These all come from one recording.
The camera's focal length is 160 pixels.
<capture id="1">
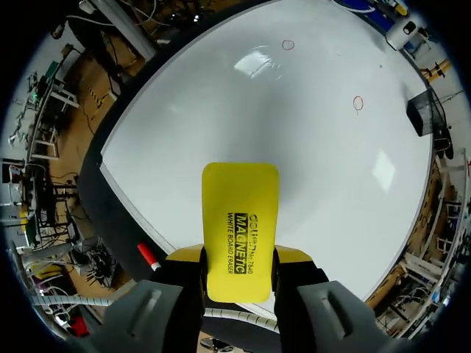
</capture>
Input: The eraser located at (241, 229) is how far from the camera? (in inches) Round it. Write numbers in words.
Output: four inches
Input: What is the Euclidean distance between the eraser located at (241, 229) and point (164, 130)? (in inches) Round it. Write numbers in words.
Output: seven inches
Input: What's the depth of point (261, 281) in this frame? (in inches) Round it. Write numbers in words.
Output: four inches
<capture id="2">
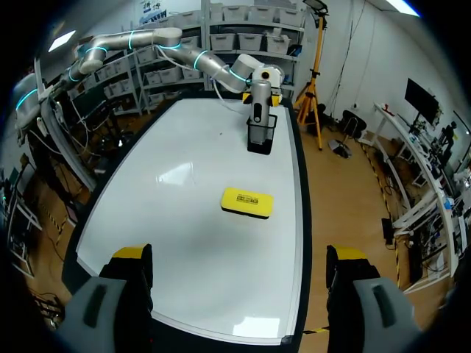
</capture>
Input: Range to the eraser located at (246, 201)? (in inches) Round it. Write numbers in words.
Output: thirteen inches
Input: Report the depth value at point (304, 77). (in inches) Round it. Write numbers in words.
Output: seventy-three inches
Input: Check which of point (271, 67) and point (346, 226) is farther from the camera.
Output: point (346, 226)
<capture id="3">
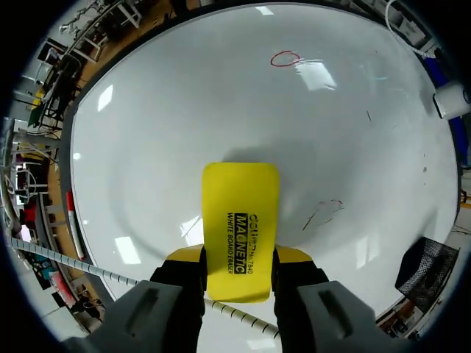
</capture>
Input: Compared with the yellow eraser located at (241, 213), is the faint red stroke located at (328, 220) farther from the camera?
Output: yes
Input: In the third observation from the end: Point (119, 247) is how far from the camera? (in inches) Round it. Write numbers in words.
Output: eight inches
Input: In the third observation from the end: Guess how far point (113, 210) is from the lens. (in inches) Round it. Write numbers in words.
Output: eight inches
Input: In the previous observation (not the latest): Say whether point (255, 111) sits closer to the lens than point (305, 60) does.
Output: yes
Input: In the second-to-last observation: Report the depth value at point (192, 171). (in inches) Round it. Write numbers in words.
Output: sixteen inches
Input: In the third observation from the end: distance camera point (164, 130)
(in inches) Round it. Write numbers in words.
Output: eight inches
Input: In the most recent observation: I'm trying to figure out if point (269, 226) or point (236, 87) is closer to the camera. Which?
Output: point (269, 226)
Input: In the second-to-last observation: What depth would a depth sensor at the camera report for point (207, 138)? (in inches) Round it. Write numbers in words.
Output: twenty inches
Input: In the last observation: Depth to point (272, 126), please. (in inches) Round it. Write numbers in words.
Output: five inches
